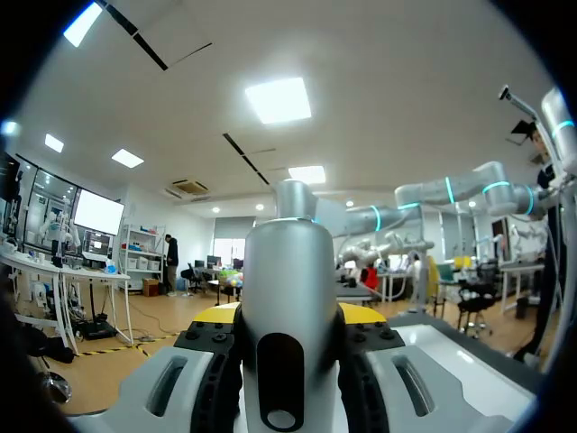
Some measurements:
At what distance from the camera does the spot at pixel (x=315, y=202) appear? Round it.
~0.5 m

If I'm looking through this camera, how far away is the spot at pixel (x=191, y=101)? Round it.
~1.6 m

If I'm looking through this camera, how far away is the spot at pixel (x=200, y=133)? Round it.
~2.2 m

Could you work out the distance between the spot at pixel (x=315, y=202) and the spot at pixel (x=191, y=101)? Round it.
~2.1 m

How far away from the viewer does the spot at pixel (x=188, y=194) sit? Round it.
~4.3 m

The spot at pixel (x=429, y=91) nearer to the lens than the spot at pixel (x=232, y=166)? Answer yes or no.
yes

